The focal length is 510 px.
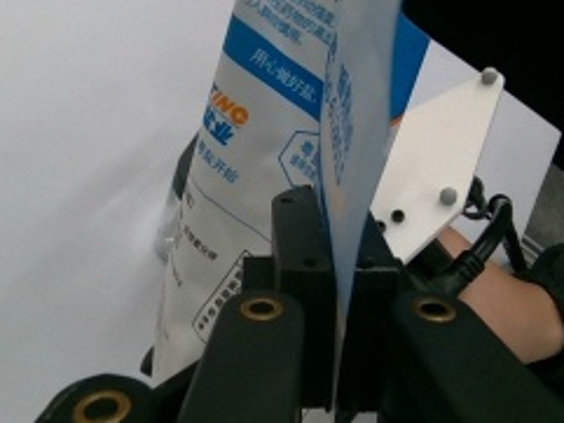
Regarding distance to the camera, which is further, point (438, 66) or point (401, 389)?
point (438, 66)

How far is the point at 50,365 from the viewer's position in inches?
9.87

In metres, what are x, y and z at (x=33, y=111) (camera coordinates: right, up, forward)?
(-0.167, 0.068, 0.335)

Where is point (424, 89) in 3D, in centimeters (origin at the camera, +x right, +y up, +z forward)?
(14.2, 12.2, 51.4)

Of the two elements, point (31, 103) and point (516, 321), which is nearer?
point (516, 321)

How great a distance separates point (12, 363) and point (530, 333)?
0.258 metres

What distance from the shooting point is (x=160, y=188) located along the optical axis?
337 mm

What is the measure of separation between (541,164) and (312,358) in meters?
0.514

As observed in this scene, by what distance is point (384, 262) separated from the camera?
82 mm

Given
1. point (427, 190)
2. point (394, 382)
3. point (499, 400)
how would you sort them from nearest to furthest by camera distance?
point (499, 400) → point (394, 382) → point (427, 190)

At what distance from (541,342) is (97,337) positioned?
231mm

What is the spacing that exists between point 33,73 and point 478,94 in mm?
304

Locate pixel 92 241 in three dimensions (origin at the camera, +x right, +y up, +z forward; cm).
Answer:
(-11.3, -1.8, 29.8)

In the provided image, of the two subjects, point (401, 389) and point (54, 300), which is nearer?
point (401, 389)

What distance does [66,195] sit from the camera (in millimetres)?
309

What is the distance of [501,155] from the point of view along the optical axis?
50.4 cm

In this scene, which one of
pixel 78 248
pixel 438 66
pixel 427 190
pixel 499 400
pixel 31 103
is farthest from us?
pixel 438 66

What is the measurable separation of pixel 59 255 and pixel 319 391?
0.242 m

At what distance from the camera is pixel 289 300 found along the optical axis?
0.249 feet

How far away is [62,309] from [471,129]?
0.221m

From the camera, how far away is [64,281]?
0.278m

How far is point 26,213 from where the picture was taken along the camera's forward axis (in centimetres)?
29.2

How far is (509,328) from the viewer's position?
0.819 ft
